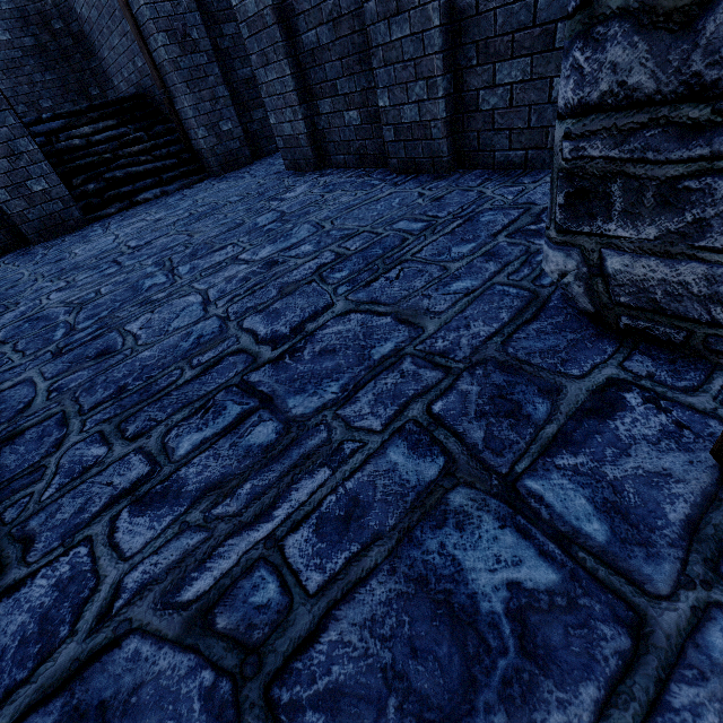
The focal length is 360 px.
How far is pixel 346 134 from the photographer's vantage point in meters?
5.39

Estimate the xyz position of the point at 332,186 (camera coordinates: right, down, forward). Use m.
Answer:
(-0.40, -2.42, 5.02)

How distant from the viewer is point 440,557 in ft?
3.65

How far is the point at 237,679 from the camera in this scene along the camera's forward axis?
0.99 metres

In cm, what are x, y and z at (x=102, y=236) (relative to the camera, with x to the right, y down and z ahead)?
(-421, -203, 587)

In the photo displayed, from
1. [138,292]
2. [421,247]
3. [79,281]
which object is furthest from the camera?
[79,281]

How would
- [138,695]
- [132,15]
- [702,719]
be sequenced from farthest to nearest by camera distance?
[132,15] > [138,695] > [702,719]

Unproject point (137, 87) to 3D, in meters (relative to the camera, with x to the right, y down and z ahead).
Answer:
(-5.68, -6.94, 9.16)

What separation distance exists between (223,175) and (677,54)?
8.66 meters

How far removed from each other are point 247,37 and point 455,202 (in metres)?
4.77

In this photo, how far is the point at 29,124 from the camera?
7.97 m

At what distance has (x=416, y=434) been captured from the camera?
1.49m

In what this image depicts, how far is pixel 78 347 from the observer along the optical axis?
284cm

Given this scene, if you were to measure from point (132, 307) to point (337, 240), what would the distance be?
6.36ft

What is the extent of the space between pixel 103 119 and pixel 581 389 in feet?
37.5

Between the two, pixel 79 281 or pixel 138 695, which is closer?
pixel 138 695

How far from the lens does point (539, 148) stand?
356cm

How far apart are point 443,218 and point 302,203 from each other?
7.31 feet

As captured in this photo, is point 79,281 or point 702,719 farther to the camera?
point 79,281

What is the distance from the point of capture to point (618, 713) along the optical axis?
0.79 meters

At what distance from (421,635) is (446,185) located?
404cm

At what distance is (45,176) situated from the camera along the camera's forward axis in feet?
20.7

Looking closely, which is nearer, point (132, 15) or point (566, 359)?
point (566, 359)
